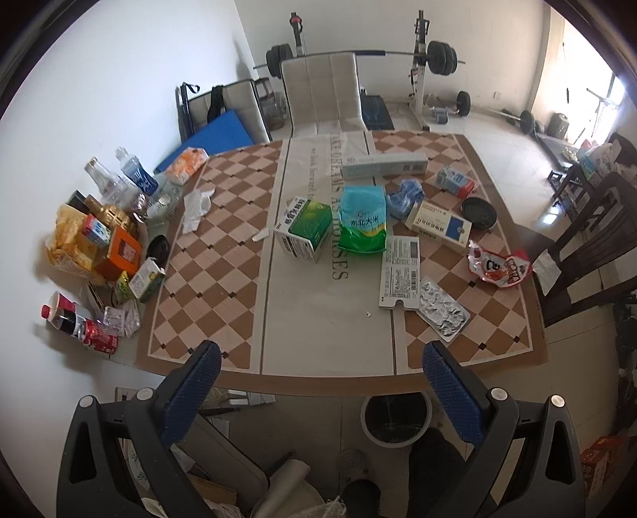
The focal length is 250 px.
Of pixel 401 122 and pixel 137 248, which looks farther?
pixel 401 122

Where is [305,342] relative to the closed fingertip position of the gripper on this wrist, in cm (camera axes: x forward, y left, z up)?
(25.2, 2.4, -8.1)

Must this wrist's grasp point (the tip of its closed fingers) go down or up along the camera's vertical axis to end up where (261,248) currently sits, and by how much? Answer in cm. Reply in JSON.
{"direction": "up", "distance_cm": 7.9}

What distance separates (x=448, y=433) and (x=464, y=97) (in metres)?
2.64

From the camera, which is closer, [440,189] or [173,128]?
[440,189]

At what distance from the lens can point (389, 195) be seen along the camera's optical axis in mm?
460

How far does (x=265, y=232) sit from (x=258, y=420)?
2.961 ft

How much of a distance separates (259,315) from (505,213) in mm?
573

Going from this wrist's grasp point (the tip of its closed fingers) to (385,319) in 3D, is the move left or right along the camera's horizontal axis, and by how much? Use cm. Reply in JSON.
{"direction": "right", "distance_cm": 10.6}

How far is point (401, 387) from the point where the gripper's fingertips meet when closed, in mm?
274

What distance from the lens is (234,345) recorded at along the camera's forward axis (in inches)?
15.54

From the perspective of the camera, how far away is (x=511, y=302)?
34.9cm

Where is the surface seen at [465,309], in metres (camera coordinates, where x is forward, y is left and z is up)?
(0.343, -0.236, -0.063)

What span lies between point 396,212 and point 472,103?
8.402 feet

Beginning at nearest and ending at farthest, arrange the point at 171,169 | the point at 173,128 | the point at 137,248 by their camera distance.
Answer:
the point at 137,248, the point at 171,169, the point at 173,128

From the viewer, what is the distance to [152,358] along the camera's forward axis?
40.1cm

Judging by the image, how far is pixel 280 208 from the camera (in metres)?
0.52

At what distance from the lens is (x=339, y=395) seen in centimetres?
33.7

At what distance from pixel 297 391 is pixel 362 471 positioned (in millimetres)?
730

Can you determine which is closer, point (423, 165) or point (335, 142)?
point (423, 165)

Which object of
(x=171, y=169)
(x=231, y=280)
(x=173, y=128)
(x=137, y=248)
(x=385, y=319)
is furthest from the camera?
(x=173, y=128)

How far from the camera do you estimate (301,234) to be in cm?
38.7

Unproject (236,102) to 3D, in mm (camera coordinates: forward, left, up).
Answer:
(854, 375, 754)

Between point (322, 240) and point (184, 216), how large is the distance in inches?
15.54

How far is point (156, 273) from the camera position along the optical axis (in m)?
0.46

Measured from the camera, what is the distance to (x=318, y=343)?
14.92 inches

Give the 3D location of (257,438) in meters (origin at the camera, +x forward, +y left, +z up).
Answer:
(0.899, 0.287, -0.766)
